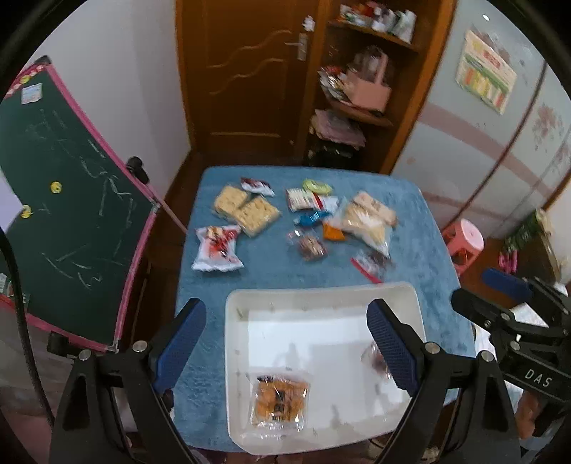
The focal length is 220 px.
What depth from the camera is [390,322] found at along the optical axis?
0.086 meters

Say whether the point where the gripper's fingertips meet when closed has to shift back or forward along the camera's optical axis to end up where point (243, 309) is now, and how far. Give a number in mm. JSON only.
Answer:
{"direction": "forward", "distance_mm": 229}

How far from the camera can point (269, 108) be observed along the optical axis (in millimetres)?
1344

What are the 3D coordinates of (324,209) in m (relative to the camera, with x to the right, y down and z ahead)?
(0.096, -0.077, 0.506)

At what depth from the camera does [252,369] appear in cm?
32.2

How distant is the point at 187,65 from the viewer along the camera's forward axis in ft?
3.270

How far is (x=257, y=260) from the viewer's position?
0.436m

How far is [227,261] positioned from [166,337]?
318mm

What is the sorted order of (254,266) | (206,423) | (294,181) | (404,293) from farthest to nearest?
(294,181) → (254,266) → (404,293) → (206,423)

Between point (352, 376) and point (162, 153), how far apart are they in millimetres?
1440

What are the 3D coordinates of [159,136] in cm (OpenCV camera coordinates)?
(-75.0, -63.7, 106.3)

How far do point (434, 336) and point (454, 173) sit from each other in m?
1.071

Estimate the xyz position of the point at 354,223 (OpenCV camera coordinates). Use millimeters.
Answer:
(153, -40, 458)

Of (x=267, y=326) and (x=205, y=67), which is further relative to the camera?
(x=205, y=67)

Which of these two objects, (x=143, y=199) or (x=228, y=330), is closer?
(x=228, y=330)

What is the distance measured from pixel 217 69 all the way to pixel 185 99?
1.088ft

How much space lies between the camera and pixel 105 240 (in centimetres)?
44.6

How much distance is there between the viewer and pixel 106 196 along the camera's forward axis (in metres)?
0.449

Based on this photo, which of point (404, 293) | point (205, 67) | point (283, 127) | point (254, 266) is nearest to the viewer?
point (404, 293)

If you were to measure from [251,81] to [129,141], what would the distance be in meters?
0.877

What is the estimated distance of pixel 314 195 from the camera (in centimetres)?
53.8

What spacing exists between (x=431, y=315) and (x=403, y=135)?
78.9 centimetres

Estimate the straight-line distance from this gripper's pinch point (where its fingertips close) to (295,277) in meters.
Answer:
0.296

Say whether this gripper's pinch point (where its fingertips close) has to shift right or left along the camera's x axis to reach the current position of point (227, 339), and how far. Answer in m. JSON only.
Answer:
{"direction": "left", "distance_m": 0.076}

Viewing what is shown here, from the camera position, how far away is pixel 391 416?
25.7 cm

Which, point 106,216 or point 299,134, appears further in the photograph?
point 299,134

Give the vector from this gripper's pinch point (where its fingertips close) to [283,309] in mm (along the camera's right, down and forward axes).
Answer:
(-1, 84, 246)
